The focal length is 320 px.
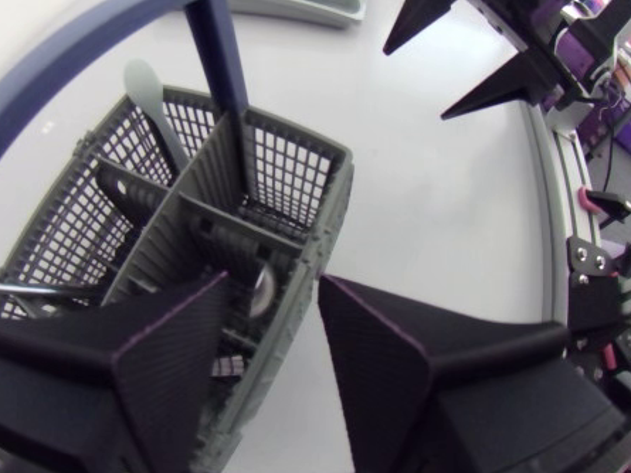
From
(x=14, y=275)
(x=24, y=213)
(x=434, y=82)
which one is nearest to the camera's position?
(x=14, y=275)

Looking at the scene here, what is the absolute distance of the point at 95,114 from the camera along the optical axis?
0.971 feet

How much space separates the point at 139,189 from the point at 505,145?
0.402 metres

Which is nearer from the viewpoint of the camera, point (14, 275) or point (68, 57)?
point (68, 57)

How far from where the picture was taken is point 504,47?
1.501ft

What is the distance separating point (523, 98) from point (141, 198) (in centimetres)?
25.2

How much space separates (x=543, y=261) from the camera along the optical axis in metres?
0.292

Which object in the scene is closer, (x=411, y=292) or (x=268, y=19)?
(x=411, y=292)

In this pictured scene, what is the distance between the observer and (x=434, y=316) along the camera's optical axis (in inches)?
2.65

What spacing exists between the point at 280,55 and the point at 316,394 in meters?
0.375

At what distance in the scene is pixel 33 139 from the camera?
0.896 feet

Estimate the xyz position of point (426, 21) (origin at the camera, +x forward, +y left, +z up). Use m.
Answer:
(0.189, -0.088, 0.154)

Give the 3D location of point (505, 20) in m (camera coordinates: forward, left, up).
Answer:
(0.156, -0.139, 0.142)

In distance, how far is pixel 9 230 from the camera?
23.0cm

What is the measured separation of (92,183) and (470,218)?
32.9cm

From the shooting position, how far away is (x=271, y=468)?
0.655 ft

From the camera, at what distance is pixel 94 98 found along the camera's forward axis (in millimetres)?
305
